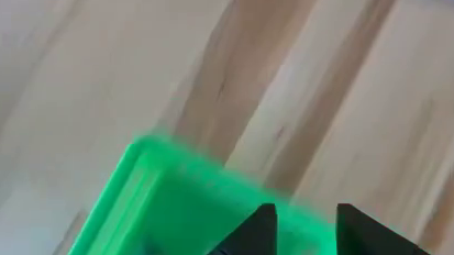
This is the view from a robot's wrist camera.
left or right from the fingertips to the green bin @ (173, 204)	Left.
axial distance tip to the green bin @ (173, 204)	3.0 in.
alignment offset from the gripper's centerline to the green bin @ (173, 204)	Left by 2.6 in / down by 1.3 in.
